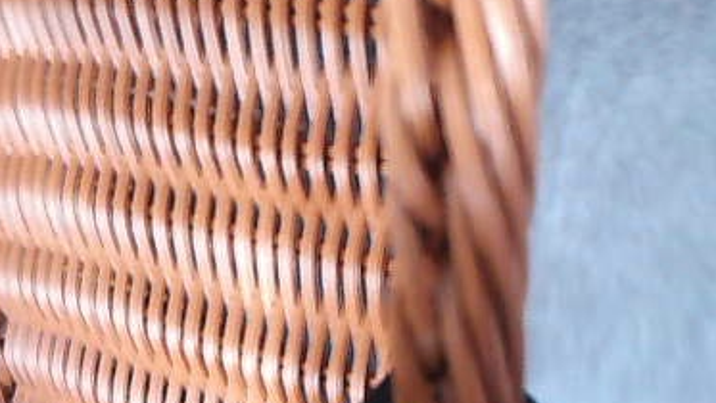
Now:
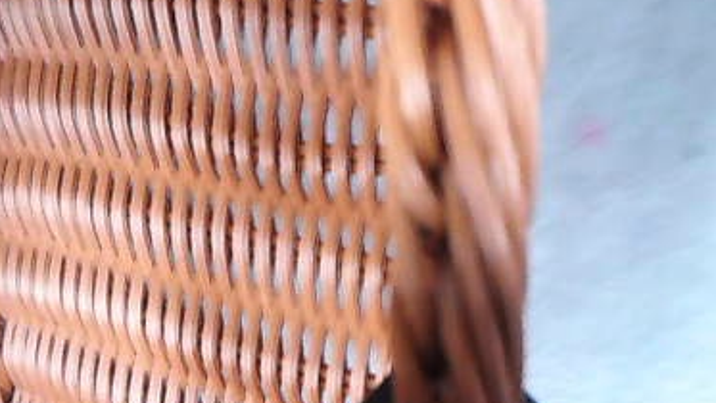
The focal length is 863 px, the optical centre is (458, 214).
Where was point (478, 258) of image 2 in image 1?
moved
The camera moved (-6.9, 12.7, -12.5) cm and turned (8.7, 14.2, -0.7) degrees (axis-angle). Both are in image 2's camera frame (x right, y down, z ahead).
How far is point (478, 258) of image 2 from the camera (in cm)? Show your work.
Match in image 1: it moved, so can't triangulate
Depth ≈ 8.7 cm
